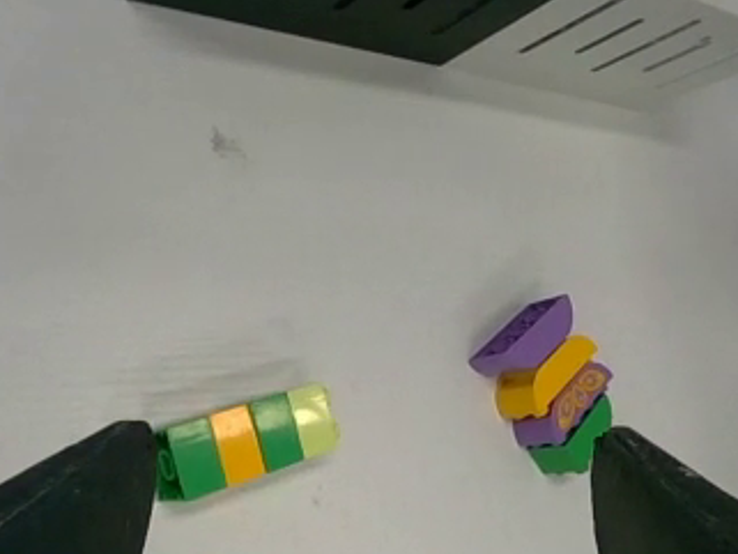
In this picture, how far from the camera is the bar at [247, 442]?
Answer:
Its depth is about 38.1 centimetres.
In this picture, how far from the camera is the point at [150, 304]?
Answer:
Its depth is about 40.4 centimetres.
In this picture, how far from the camera is the point at [511, 247]?
Answer:
Its depth is about 53.9 centimetres.
In this picture, how far from the camera is the point at [619, 502]?
Answer:
Its depth is about 12.6 centimetres.
